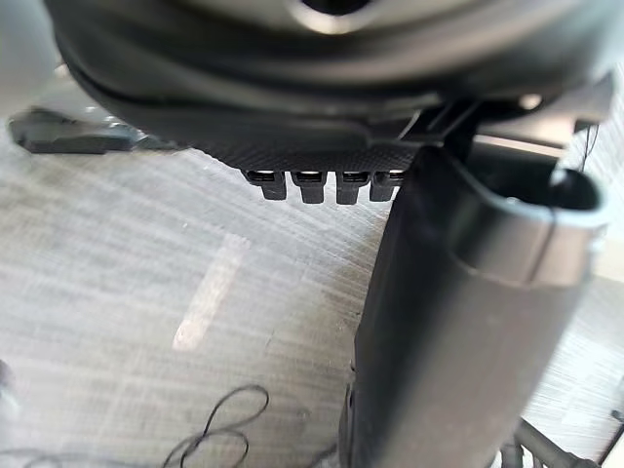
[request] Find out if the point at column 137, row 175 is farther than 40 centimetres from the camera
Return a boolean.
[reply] True
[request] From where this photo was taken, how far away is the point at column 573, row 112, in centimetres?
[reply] 4.0 centimetres.
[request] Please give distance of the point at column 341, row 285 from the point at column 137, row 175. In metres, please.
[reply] 0.521 metres.
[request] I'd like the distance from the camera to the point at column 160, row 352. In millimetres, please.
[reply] 635 millimetres.
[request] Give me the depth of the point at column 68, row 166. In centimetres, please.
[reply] 47.8 centimetres.
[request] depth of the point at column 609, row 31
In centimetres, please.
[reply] 3.2 centimetres.
